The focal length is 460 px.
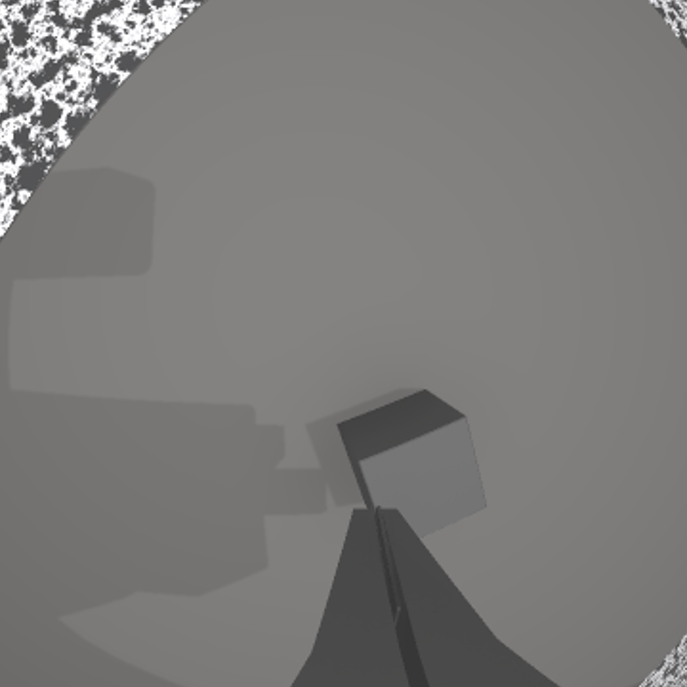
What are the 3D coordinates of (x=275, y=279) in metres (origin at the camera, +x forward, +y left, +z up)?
(0.148, 0.022, 0.021)

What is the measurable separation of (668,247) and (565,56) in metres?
0.10

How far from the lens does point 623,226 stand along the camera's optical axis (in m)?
0.17

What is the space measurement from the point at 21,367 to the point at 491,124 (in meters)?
0.19

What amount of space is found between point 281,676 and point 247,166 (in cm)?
21.6

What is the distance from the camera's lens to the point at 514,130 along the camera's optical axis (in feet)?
0.51

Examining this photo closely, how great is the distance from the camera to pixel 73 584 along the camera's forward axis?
0.491 ft

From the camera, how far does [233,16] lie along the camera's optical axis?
13.0cm

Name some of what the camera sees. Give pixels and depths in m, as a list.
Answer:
- cube (415, 460): 0.130 m

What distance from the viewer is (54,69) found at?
2.393 ft

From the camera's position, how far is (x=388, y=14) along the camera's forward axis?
0.459ft

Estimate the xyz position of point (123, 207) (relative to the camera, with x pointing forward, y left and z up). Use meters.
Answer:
(0.134, 0.072, 0.044)

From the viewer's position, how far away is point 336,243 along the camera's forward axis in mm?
150

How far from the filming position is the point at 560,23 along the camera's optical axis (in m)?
0.15

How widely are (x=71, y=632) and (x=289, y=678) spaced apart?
0.331 feet

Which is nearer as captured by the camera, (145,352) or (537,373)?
(145,352)
